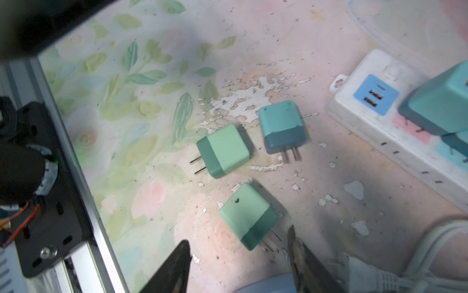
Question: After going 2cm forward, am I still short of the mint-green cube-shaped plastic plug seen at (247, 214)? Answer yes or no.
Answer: Yes.

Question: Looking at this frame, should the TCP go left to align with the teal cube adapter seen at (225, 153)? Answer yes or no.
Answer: Yes.

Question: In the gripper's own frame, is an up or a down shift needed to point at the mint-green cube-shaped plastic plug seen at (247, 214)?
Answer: Down.

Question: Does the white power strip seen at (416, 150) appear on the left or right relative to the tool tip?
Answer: Right.

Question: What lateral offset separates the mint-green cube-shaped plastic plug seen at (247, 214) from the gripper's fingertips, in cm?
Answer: Right by 1.1cm.

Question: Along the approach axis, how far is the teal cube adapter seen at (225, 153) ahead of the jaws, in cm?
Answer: Roughly 9.0cm.

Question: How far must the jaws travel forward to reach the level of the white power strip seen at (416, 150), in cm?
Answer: Roughly 7.5cm.

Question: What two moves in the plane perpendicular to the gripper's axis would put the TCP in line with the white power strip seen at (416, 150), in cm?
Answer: Right by 16.9cm, up by 2.2cm.

